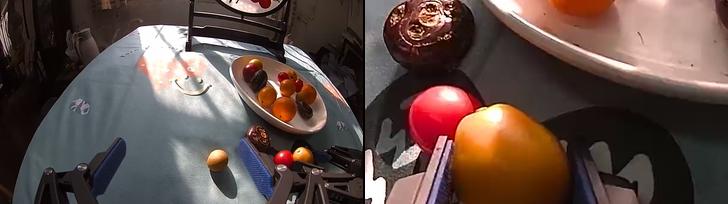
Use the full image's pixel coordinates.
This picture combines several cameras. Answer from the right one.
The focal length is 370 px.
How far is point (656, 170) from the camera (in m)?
0.119
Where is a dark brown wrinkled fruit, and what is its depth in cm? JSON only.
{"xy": [429, 28], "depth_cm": 16.4}
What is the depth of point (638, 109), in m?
0.137
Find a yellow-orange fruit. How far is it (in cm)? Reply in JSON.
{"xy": [510, 172], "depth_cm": 10.1}
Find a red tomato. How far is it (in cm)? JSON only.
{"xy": [438, 116], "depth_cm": 13.0}
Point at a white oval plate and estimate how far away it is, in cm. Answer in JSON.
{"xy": [669, 23], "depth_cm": 15.4}
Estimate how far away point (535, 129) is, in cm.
11.1
